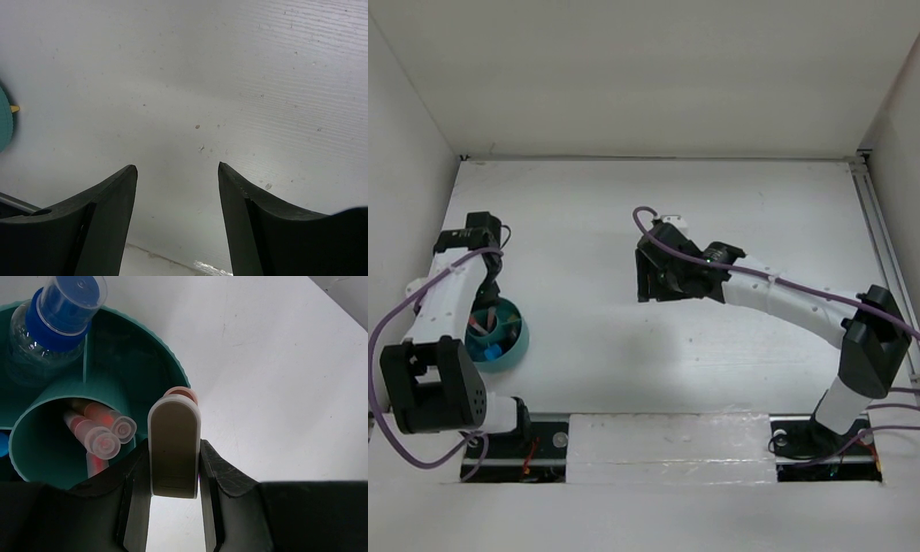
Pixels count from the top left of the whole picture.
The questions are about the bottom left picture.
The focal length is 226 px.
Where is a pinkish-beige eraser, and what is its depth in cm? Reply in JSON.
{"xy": [173, 431], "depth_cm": 11.4}
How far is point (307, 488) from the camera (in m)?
0.033
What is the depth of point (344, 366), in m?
0.304
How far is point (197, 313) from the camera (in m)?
0.225
